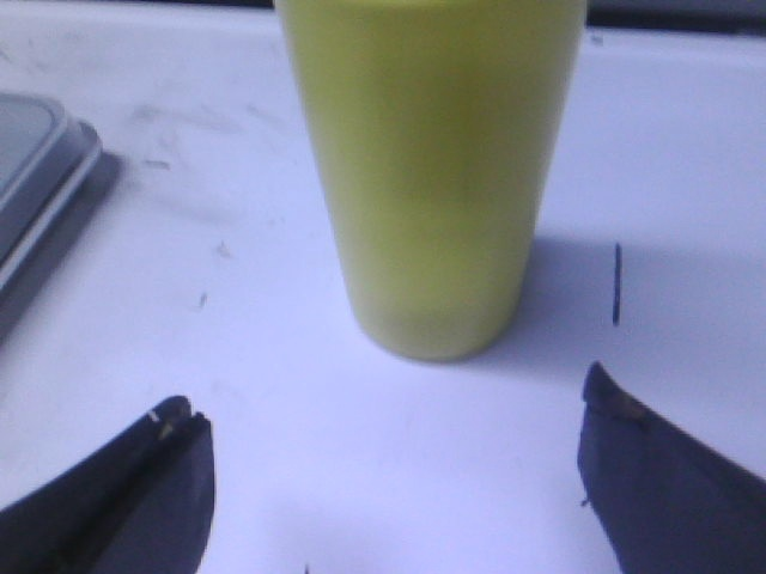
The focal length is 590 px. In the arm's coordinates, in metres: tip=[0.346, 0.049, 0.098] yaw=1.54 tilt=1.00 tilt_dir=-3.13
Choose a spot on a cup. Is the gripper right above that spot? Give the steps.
Cup: pixel (435, 98)
Spot straight below the gripper: (416, 531)
Gap right in the image ≈ 0.012 m
Gap up in the image ≈ 0.050 m
Image right, in the arm's axes = (cos(yaw), sin(yaw)) = (cos(1.54), sin(1.54)) = (0.031, 1.000)
Image up, in the arm's axes = (-sin(yaw), cos(yaw)) = (-1.000, 0.031)
Move = gap right × image right + gap up × image up = 0.012 × (0.031, 1.000) + 0.050 × (-1.000, 0.031) = (-0.050, 0.014) m
Target = tip + move = (0.346, 0.049) + (-0.050, 0.014) = (0.296, 0.063) m
Distance to move = √((-0.050)² + 0.014²) = 0.052 m
Lined up (within 0.02 m)? 0.052 ≥ 0.02, so no
